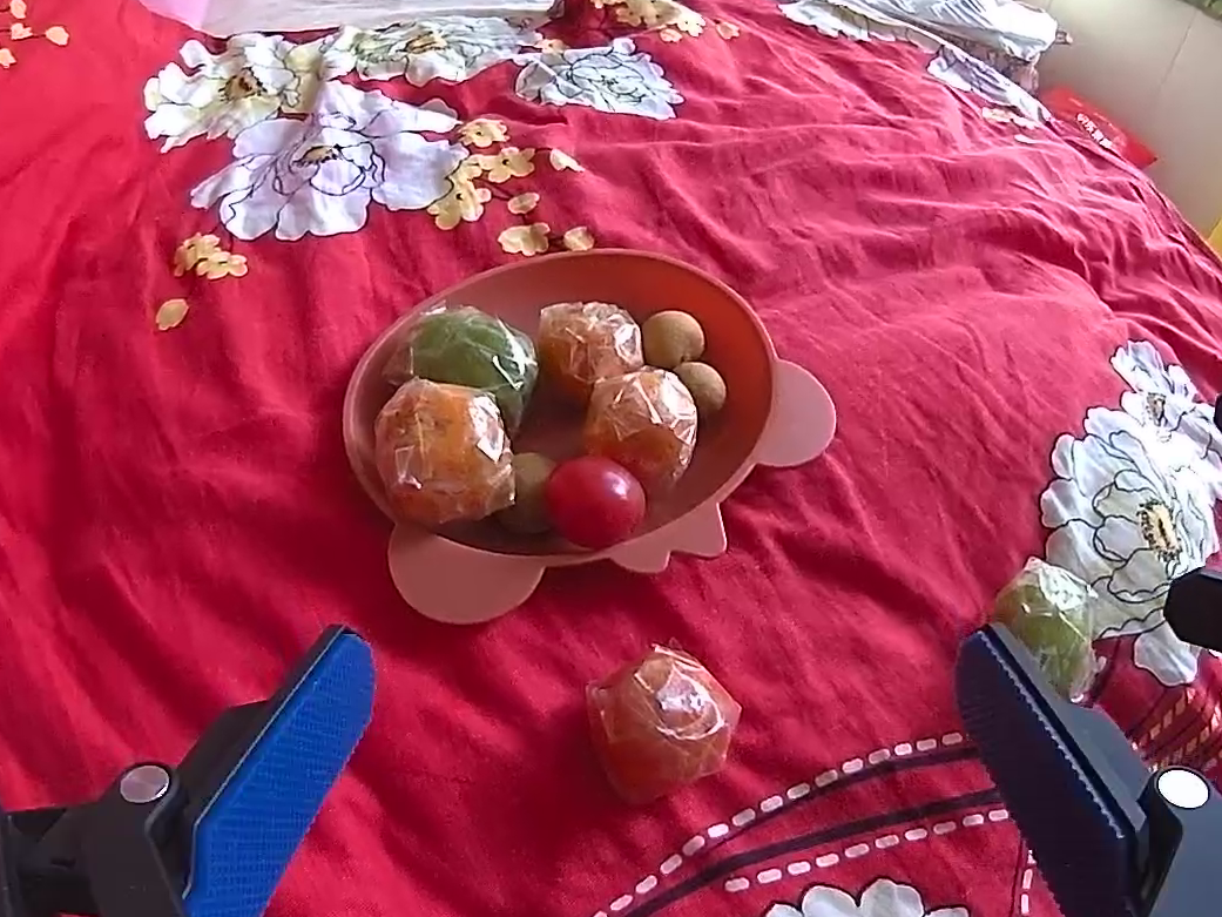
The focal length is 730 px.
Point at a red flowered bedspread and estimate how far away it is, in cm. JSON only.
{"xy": [116, 253], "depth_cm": 27.3}
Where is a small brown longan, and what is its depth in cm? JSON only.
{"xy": [670, 337], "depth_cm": 26.6}
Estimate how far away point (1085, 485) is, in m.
0.262
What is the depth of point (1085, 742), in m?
0.073
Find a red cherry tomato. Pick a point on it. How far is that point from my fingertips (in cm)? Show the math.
Where the fingertips would meet: pixel (658, 629), depth ≈ 13.1 cm
Red cherry tomato: pixel (592, 497), depth ≈ 21.0 cm
Forward = object depth - fingertip depth = 21.0 - 13.1 = 7.9 cm
Right of the fingertips ≈ -1.9 cm
Down from the fingertips ≈ -1.8 cm
Total distance = √(forward² + right² + down²) = √(7.9² + (-1.9)² + (-1.8)²) = 8.3 cm
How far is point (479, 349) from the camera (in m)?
0.234
